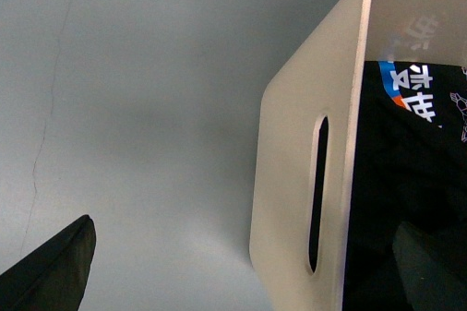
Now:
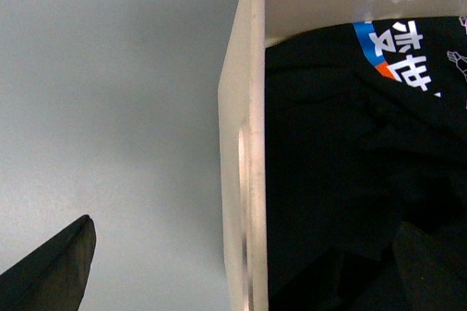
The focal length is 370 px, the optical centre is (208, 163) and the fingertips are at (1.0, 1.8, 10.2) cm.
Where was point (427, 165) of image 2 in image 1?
[428, 182]
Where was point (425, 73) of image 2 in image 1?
[430, 108]
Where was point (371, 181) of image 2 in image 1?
[380, 189]
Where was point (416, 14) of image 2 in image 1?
[429, 60]
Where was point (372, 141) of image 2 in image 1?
[384, 157]
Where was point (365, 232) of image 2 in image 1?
[373, 230]
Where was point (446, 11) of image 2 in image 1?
[452, 61]
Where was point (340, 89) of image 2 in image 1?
[363, 113]
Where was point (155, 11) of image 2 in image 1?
[217, 30]
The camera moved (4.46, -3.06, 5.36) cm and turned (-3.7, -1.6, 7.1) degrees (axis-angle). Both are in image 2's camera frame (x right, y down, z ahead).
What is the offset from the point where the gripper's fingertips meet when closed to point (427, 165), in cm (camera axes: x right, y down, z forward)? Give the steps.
Same point in image 1: (428, 182)
Lens distortion: small
With the camera's turn undone = (428, 182) rotated by (3.7, 1.6, -7.1) degrees = (442, 130)
Disparity in y = 130 - 165 = -35 px
Pixels from centre = 130 - 163 = -33 px
Depth = (focal length * move down - pixels from centre * move ahead) / disparity = (370 * (-3.06) - (-33) * 5.36) / (-35) = (-1132.2 - (-176.88)) / (-35) = -955.32 / (-35) = 27.3 cm
Right of the camera ~ 16.4 cm
Down from the camera ~ 0.2 cm
From the fingertips = (right, down, depth) - fingertips = (16.4, 0.2, 27.3) - (1.0, 1.8, 10.2) = (15.4, -1.6, 17.1) cm
Between the fingers? no
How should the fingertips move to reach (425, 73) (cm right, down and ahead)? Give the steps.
Same point in image 1: (430, 108)
Lens distortion: small
With the camera's turn undone = (430, 108) rotated by (3.7, 1.6, -7.1) degrees = (437, 53)
Disparity in y = 53 - 73 = -20 px
Pixels from centre = 53 - 163 = -110 px
Depth = (focal length * move down - pixels from centre * move ahead) / disparity = (370 * (-3.06) - (-110) * 5.36) / (-20) = (-1132.2 - (-589.6)) / (-20) = -542.6 / (-20) = 27.1 cm
Right of the camera ~ 16.1 cm
Down from the camera ~ -6.6 cm
From the fingertips = (right, down, depth) - fingertips = (16.1, -6.6, 27.1) - (1.0, 1.8, 10.2) = (15.1, -8.4, 16.9) cm
Between the fingers? no
